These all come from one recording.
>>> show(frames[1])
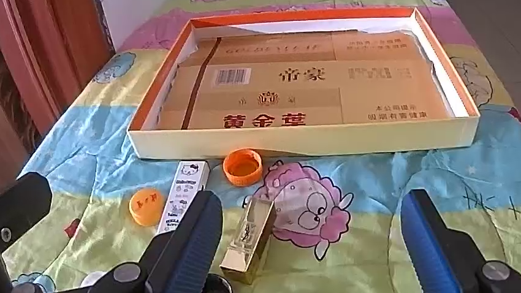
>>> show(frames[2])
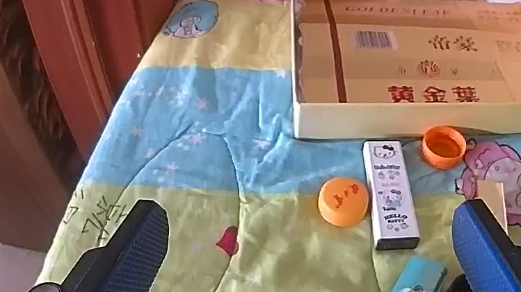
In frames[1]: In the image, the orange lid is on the left.
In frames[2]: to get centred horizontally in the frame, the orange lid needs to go left.
